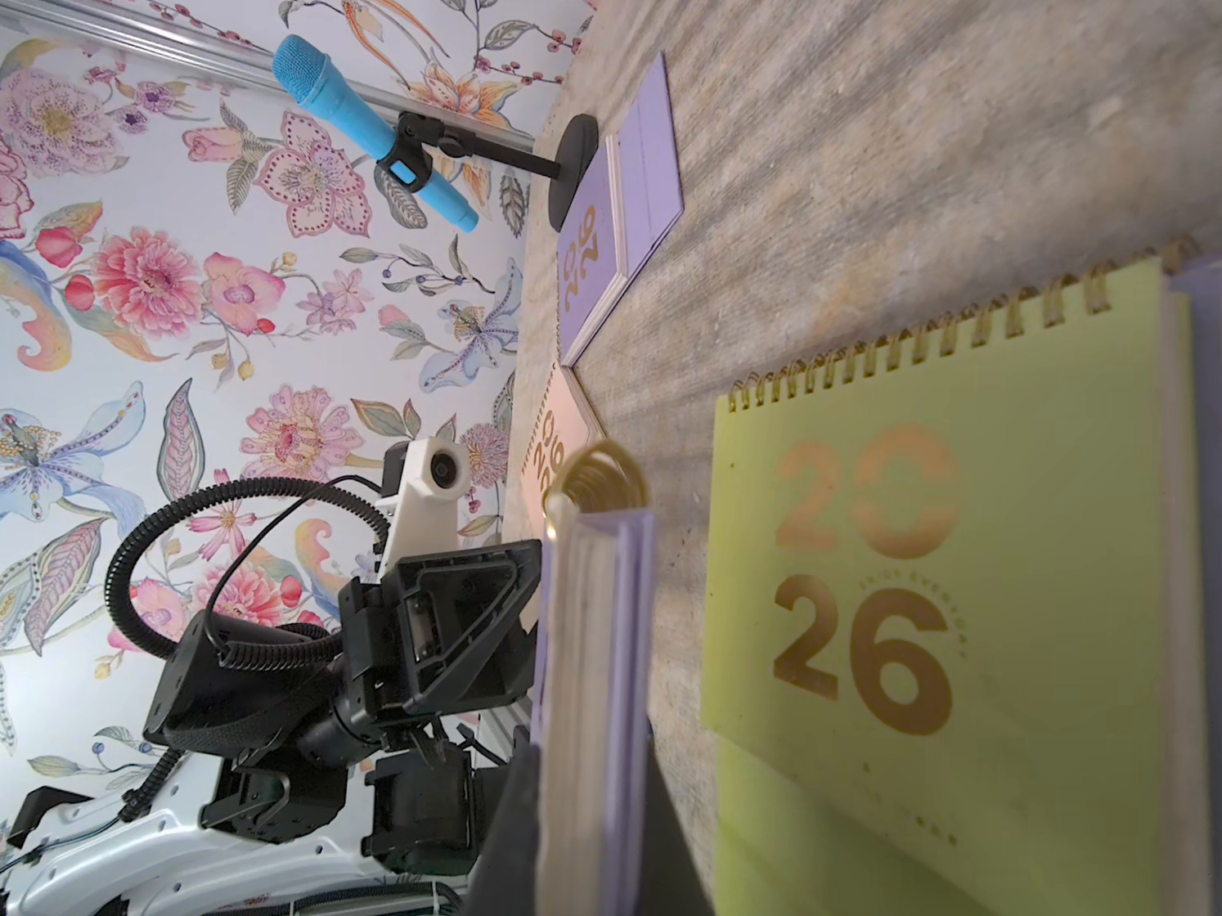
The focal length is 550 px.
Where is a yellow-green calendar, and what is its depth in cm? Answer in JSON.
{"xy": [951, 621], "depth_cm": 14.3}
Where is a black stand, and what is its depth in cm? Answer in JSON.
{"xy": [422, 131], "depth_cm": 54.9}
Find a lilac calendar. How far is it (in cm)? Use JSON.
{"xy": [629, 206], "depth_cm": 45.2}
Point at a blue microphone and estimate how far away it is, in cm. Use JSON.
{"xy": [307, 73], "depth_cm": 49.5}
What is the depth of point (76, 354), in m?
0.68
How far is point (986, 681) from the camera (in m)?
0.13
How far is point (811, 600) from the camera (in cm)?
18.8
